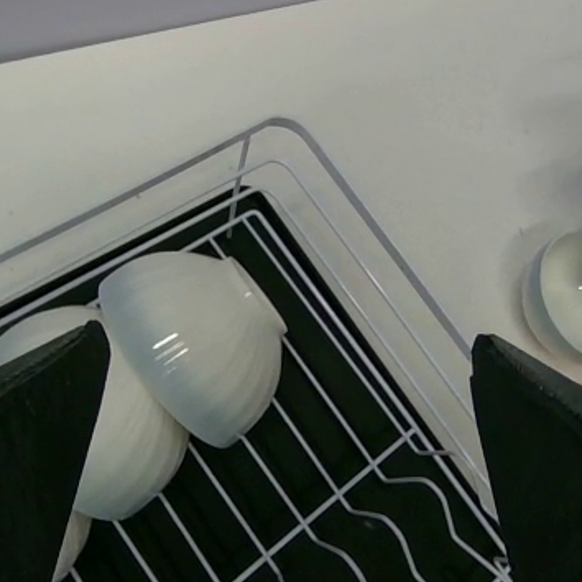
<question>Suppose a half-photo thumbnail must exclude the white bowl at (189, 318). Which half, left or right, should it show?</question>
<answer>Right</answer>
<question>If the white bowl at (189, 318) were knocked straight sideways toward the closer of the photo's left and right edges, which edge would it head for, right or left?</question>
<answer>Left</answer>
